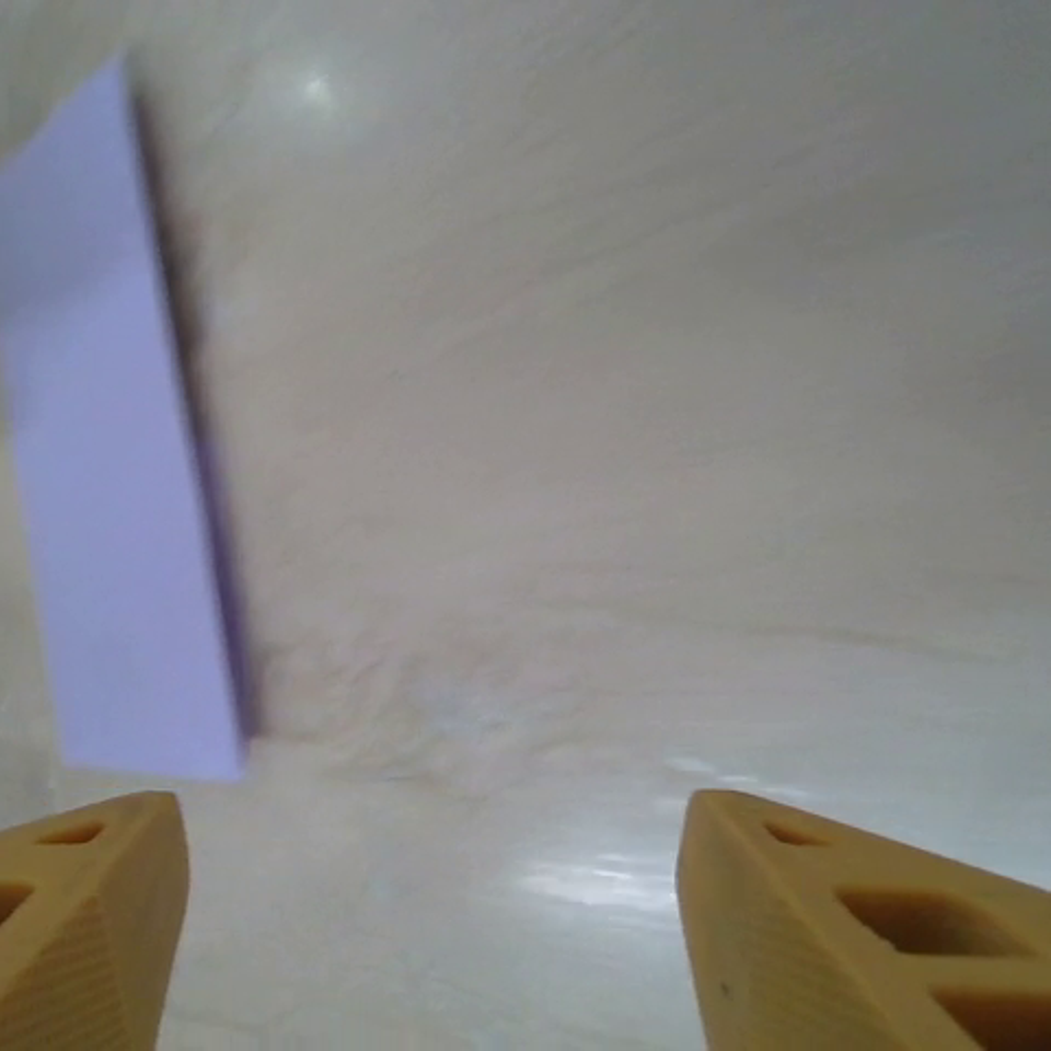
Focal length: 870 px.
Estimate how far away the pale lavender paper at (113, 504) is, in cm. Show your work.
Actual size: about 20.7 cm
Edges: (51, 119), (157, 774)
Size in pixels = sqrt((157 - 51)^2 + (774 - 119)^2) = 664 px
Distance = focal length * actual size / size in pixels = 870 * 20.7 / 664 = 27.1 cm
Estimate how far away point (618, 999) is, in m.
0.191
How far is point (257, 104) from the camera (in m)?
0.220
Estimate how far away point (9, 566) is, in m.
0.310
